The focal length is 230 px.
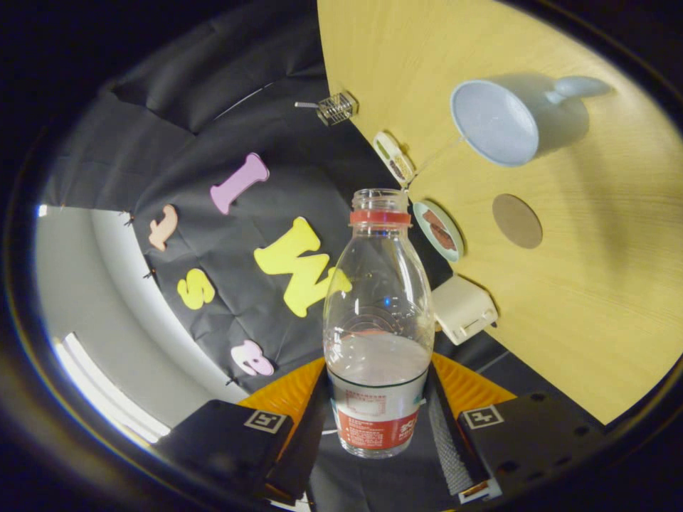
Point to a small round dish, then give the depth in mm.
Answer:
(439,231), 553 mm

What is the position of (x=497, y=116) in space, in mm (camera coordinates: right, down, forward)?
(97, -109, 100)

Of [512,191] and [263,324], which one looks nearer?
[512,191]

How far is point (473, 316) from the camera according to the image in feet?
1.628

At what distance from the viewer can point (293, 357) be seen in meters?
0.958

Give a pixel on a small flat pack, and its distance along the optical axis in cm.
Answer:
[395, 158], 54.7 cm

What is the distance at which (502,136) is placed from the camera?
110mm

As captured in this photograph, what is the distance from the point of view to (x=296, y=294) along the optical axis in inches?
34.94

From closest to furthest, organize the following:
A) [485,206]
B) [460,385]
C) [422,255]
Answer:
[460,385]
[485,206]
[422,255]

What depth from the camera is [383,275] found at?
0.328 ft

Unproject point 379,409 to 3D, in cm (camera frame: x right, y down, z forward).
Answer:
(1.6, 8.8, 9.2)

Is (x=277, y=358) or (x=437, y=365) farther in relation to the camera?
(x=277, y=358)

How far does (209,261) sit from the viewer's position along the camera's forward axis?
3.060ft

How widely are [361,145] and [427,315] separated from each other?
2.628 ft

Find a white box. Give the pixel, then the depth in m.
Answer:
(463,307), 0.498 m

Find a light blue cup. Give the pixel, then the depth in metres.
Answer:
(494, 122), 0.107 metres

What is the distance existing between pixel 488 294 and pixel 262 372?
43.53 inches

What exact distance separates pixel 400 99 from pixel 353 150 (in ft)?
1.427

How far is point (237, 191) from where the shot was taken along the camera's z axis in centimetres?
84.3

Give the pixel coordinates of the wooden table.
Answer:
[609,299]

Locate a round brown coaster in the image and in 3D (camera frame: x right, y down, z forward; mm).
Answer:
(516, 220), at (248, -62, 262)

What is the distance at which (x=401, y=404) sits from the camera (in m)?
0.092
